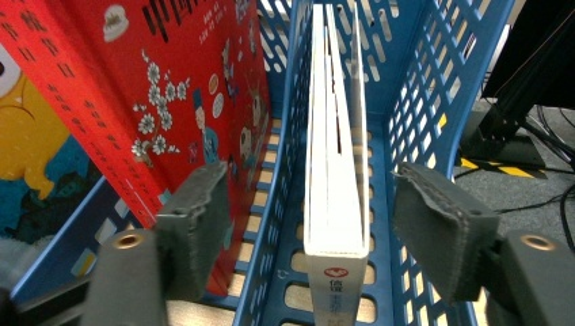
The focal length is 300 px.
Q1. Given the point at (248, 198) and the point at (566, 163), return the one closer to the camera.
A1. The point at (248, 198) is in front.

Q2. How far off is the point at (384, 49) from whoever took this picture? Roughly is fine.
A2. The depth is 25 cm.

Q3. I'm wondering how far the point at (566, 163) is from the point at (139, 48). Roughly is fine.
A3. About 151 cm, straight-line.

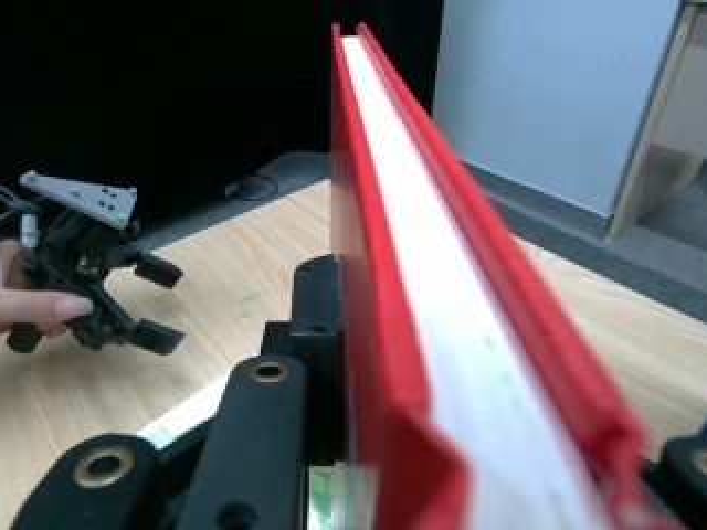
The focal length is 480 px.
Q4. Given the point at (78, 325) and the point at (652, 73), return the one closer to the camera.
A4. The point at (78, 325) is in front.

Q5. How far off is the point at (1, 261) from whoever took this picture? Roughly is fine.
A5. The depth is 34 cm.

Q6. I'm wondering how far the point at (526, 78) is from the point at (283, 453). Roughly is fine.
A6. About 170 cm, straight-line.

